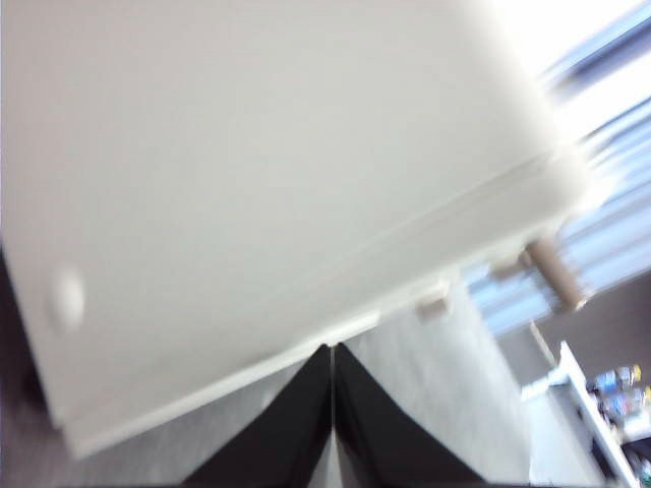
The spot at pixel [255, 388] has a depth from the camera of 297 millimetres.
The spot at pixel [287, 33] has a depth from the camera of 119 millimetres.
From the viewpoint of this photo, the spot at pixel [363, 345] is 455 millimetres away.
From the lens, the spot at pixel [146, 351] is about 139 millimetres away.
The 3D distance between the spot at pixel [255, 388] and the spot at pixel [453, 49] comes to 250 millimetres.
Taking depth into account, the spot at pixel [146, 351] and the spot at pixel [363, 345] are 335 millimetres apart.
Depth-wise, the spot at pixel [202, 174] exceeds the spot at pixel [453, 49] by 29 millimetres.
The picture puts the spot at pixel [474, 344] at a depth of 838 millimetres.
